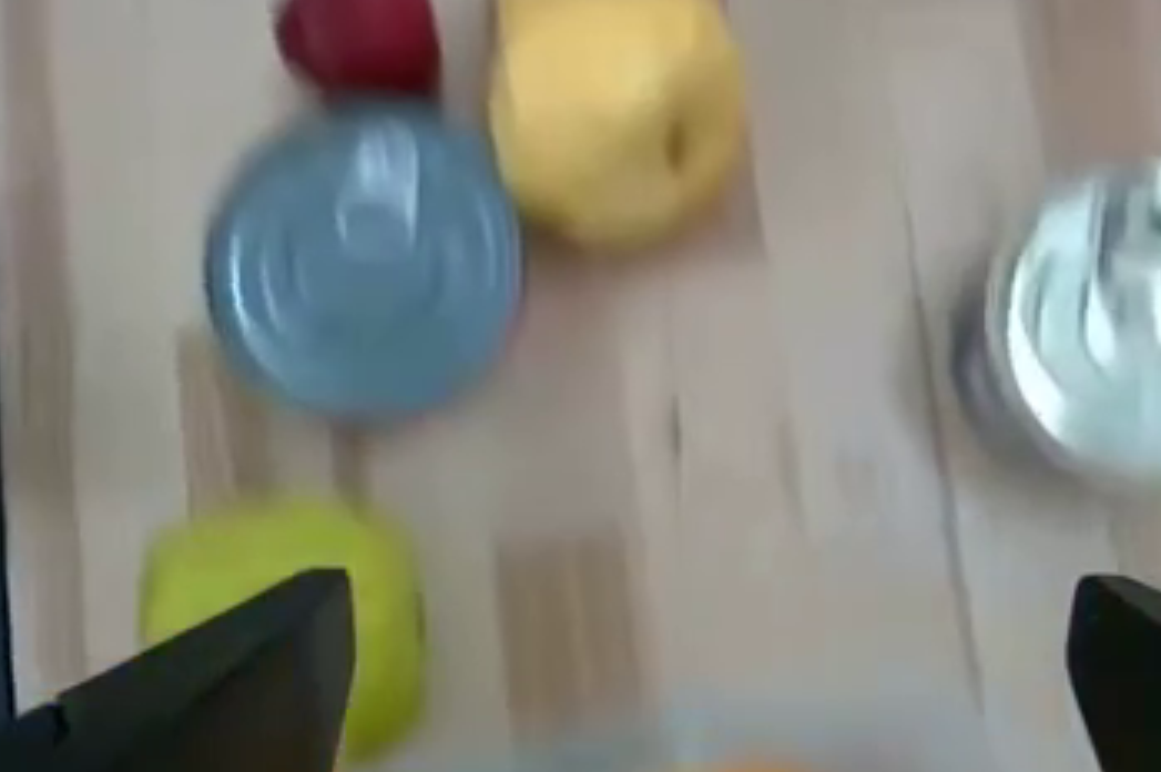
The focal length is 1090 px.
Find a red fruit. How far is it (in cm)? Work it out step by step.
Location: (357, 34)
Edge pixels: (277, 24), (434, 24)
Size in the image = 434 - 277 = 157 px
Physical size ≈ 4.1 cm
Distance = focal length × physical size / size in the image = 1090 × 4.1 / 157 = 28.5 cm
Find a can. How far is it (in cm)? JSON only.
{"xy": [1132, 331], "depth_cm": 27.0}
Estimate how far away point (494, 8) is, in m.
0.328
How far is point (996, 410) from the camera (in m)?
0.278
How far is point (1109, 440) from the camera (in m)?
0.264
